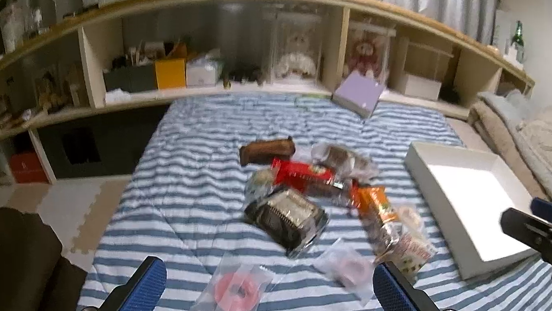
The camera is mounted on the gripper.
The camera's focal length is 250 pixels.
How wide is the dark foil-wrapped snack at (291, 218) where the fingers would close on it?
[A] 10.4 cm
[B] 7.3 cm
B
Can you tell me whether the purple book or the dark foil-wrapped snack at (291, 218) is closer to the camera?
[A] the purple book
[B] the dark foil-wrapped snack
B
